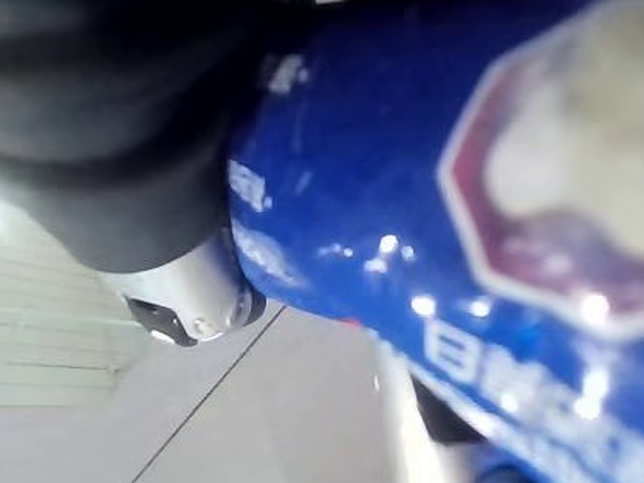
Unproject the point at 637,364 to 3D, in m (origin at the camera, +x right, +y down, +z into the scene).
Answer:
(0.038, 0.015, 0.059)

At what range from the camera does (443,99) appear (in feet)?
0.245

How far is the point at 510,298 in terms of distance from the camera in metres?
0.070

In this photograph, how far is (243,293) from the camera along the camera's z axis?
11.0cm

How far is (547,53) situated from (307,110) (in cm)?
4.0

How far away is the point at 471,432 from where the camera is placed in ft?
0.309

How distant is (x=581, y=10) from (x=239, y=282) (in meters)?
0.078

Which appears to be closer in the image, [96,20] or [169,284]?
[96,20]

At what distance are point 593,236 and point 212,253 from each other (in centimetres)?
6.7

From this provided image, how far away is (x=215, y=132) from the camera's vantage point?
0.080 m

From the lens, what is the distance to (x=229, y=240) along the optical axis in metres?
0.099

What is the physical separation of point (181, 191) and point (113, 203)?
0.011 m

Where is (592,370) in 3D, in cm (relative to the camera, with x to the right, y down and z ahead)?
(3.5, 1.7, 6.4)

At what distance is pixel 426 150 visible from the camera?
2.99 inches

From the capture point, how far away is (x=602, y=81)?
0.063 meters

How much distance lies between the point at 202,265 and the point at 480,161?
5.6 centimetres

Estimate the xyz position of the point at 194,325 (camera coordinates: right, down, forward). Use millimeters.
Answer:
(-30, 20, 108)

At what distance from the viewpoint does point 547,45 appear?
2.64 inches
